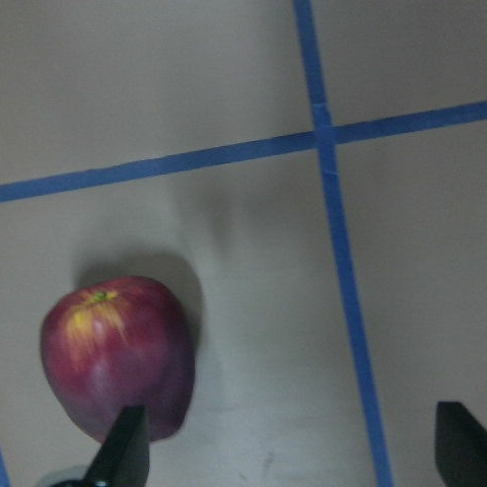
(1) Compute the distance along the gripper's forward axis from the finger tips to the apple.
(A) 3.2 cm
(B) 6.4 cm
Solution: (B) 6.4 cm
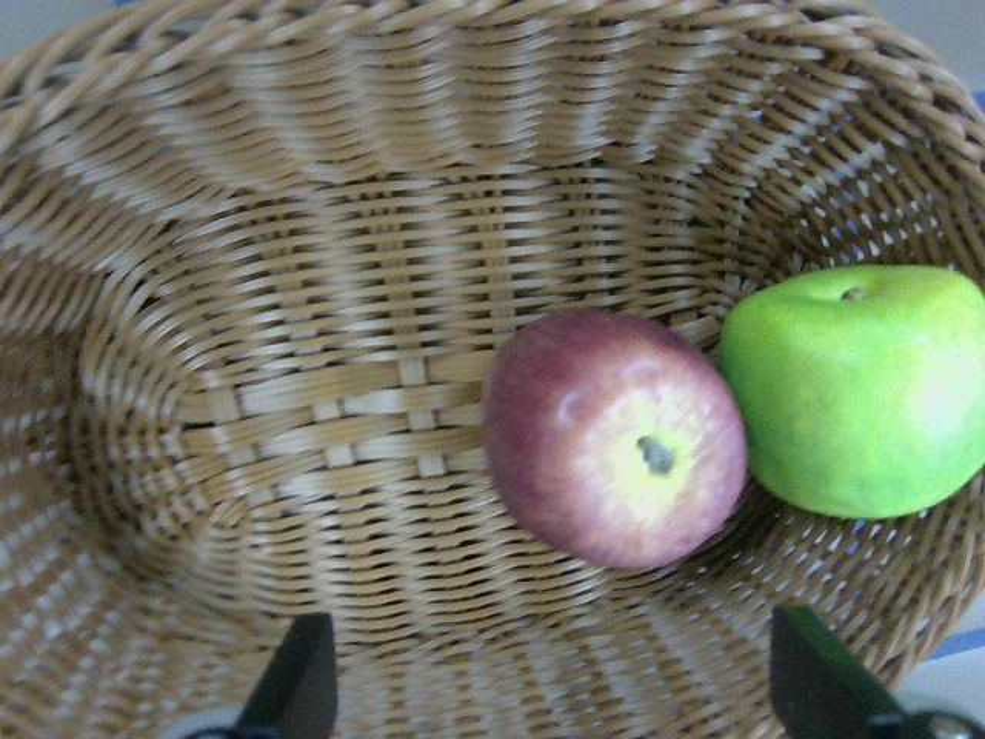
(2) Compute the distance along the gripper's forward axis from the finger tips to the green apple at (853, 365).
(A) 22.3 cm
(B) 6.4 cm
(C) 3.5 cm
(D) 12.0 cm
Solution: (C) 3.5 cm
